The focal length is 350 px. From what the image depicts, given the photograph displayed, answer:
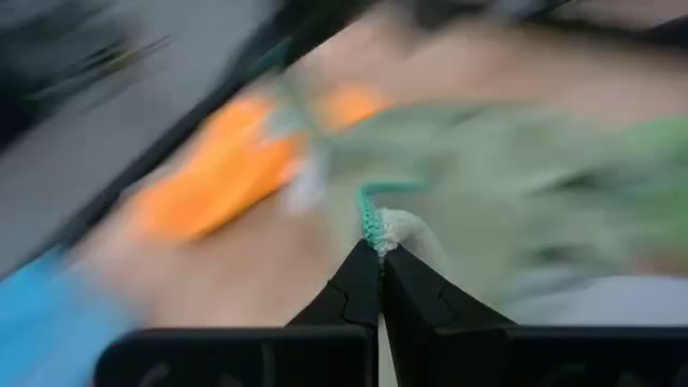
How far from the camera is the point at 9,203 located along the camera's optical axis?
1618mm

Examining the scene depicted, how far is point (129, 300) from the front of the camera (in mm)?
358

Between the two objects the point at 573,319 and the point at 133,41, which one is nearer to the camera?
the point at 573,319

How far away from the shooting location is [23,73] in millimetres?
1980

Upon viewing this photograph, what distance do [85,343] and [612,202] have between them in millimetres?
498

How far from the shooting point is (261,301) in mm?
341

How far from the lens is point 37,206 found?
158.6cm

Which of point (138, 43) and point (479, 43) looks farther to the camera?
point (138, 43)

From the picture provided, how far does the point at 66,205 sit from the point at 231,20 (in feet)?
5.029

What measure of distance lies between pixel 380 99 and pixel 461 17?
23.6cm

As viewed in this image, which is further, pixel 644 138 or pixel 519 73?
pixel 519 73

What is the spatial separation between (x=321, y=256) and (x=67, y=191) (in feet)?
5.915

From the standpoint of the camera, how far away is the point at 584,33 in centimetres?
51.5

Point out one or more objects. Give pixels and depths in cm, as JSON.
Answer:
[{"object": "sage towel", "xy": [462, 177], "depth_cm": 34.8}]

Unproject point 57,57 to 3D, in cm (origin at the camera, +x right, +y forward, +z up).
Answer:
(-190.2, 226.4, 91.6)

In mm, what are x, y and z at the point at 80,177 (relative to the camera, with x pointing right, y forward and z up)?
(-1289, 1664, 91)

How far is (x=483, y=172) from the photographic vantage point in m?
0.343

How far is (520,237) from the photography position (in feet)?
1.069
